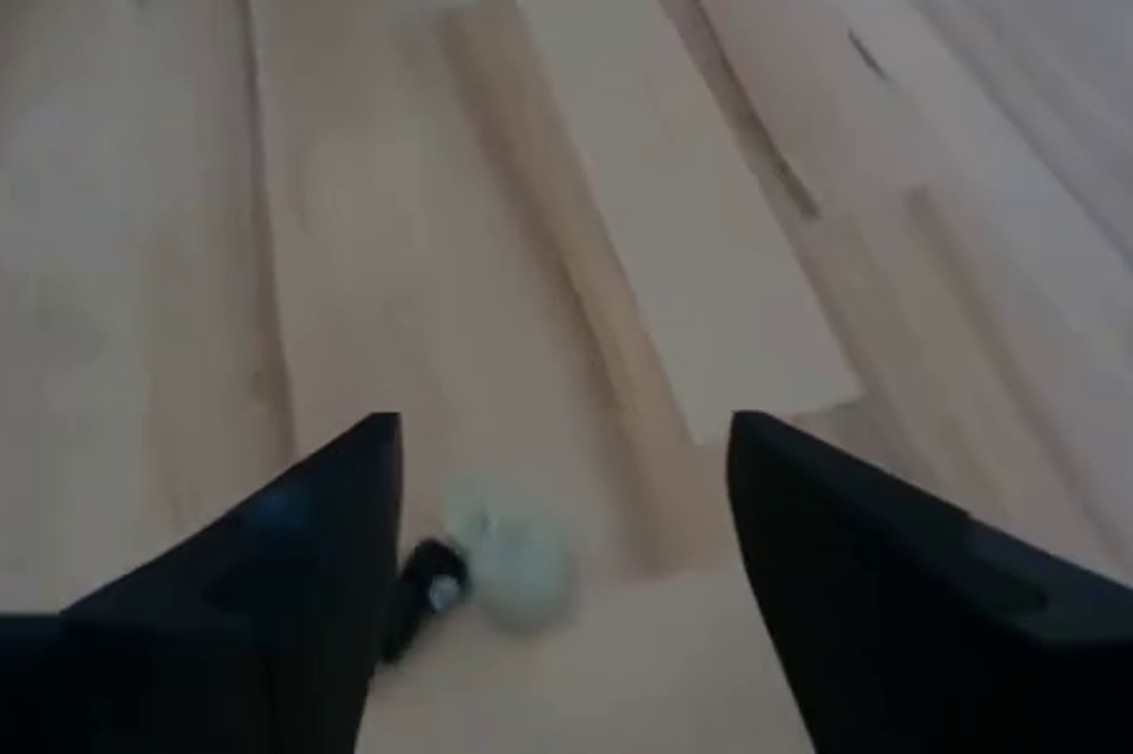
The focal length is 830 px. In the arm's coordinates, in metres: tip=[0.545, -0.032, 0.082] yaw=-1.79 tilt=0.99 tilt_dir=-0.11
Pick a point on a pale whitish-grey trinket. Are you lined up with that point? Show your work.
Pale whitish-grey trinket: at (514, 560)
Going straight down, the gripper lands at: (593, 612)
Error right in the image ≈ -0.015 m
Error up in the image ≈ 0.007 m
Image right, in the arm's axes = (cos(yaw), sin(yaw)) = (cos(-1.79), sin(-1.79)) = (-0.217, -0.976)
Image up, in the arm's axes = (-sin(yaw), cos(yaw)) = (0.976, -0.217)
Move = error right × image right + error up × image up = -0.015 × (-0.217, -0.976) + 0.007 × (0.976, -0.217) = (0.010, 0.013) m
Target = tip + move = (0.545, -0.032) + (0.010, 0.013) = (0.555, -0.019) m
Distance to move = √(0.010² + 0.013²) = 0.016 m
Lined up (within 0.02 m)? 0.016 < 0.02, so yes
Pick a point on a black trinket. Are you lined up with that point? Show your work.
Black trinket: at (426, 580)
Going straight down, the gripper lands at: (593, 612)
Error right in the image ≈ -0.034 m
Error up in the image ≈ 0.005 m
Image right, in the arm's axes = (cos(yaw), sin(yaw)) = (cos(-1.79), sin(-1.79)) = (-0.217, -0.976)
Image up, in the arm's axes = (-sin(yaw), cos(yaw)) = (0.976, -0.217)
Move = error right × image right + error up × image up = -0.034 × (-0.217, -0.976) + 0.005 × (0.976, -0.217) = (0.012, 0.032) m
Target = tip + move = (0.545, -0.032) + (0.012, 0.032) = (0.557, 0.000) m
Distance to move = √(0.012² + 0.032²) = 0.034 m
Lined up (within 0.02 m)? 0.034 ≥ 0.02, so no
